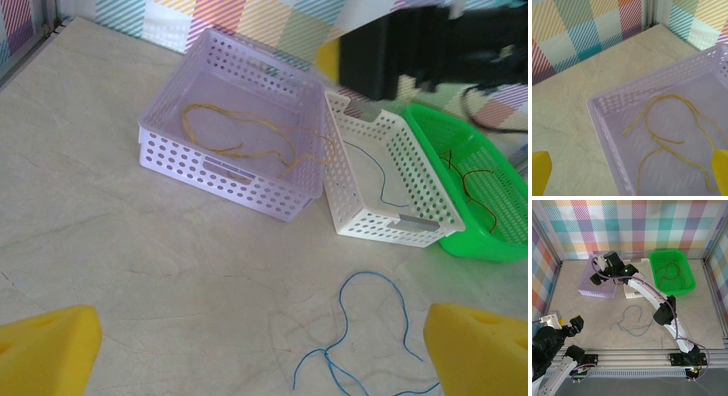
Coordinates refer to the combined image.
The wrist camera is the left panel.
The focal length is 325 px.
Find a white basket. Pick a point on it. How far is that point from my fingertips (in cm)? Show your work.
Where the fingertips would meet: pixel (261, 321), depth ~ 9.3 cm
White basket: pixel (354, 222), depth ~ 48.8 cm
Ahead = object depth - fingertip depth = 48.8 - 9.3 = 39.5 cm
Right of the fingertips ~ 14.4 cm
Down from the fingertips ~ 0.1 cm
Distance = sqrt(ahead**2 + right**2 + down**2) = sqrt(39.5**2 + 14.4**2 + 0.1**2) = 42.0 cm
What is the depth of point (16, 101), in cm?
44.2
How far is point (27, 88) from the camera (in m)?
0.463
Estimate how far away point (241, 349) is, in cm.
35.4
